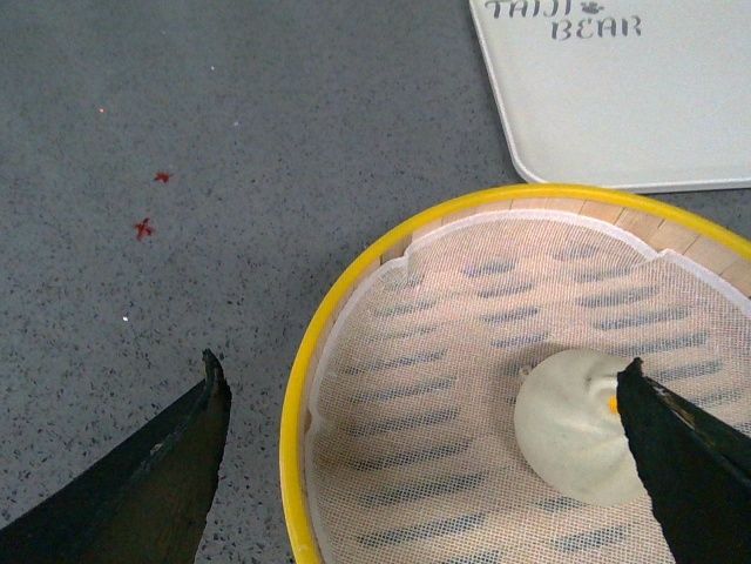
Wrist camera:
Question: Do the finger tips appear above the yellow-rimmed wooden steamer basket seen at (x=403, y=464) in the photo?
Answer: yes

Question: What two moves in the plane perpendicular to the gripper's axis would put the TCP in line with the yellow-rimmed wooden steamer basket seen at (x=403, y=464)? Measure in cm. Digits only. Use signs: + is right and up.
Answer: [0.3, -8.8]

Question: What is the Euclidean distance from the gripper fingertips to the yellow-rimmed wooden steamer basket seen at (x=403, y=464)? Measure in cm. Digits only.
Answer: 10.2

